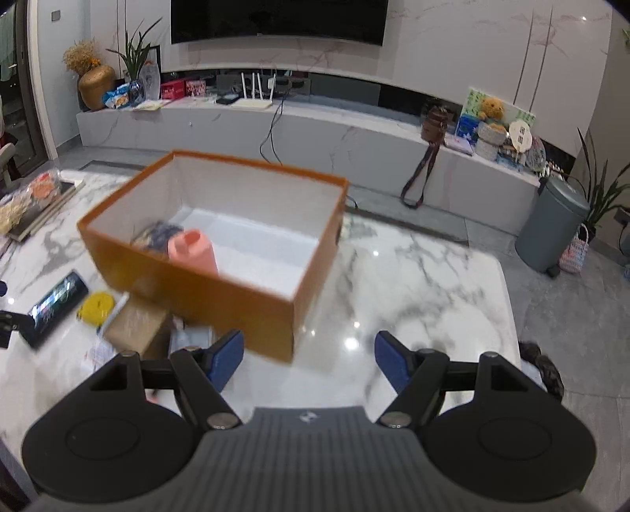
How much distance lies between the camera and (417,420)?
5.7 centimetres

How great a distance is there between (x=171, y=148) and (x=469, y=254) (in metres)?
1.689

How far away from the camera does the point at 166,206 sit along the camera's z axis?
0.443 metres

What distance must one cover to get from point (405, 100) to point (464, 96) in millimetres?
312

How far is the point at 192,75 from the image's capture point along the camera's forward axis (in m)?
1.473

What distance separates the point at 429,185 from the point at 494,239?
401 mm

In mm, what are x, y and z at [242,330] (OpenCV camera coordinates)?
(-66, 63, 279)

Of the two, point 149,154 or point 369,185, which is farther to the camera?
point 149,154

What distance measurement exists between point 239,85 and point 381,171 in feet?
2.983

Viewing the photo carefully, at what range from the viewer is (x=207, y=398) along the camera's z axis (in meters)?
0.064

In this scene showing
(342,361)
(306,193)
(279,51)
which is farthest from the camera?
(279,51)

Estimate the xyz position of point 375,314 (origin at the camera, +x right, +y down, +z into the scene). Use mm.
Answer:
(82, 61, 360)

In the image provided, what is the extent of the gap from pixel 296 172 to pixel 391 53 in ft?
3.921

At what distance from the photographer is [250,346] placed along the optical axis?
297 mm

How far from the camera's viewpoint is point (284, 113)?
4.067ft

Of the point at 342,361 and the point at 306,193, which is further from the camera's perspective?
the point at 306,193

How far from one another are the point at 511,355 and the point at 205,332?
38.3cm

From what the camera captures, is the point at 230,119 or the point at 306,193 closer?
the point at 306,193

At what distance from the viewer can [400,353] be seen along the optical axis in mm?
100

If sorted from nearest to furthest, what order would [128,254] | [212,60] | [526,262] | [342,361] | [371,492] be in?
[371,492]
[128,254]
[342,361]
[526,262]
[212,60]

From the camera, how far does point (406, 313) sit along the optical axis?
365 mm

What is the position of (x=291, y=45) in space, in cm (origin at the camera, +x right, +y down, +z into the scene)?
(-9.7, -111.7, 119.4)

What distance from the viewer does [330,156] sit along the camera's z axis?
1.317 meters
